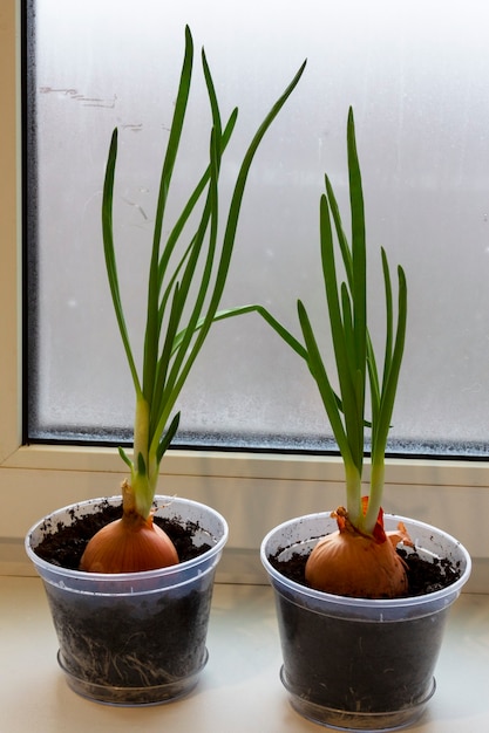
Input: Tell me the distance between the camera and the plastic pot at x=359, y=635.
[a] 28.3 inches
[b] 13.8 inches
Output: a
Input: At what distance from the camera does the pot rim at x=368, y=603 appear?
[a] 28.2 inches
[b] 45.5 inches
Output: a
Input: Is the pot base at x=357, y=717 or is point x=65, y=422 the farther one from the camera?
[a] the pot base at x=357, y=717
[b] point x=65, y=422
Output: b
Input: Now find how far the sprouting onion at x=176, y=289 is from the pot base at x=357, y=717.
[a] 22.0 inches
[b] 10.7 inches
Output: b
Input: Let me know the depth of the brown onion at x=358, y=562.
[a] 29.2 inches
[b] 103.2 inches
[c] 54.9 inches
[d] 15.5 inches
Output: a
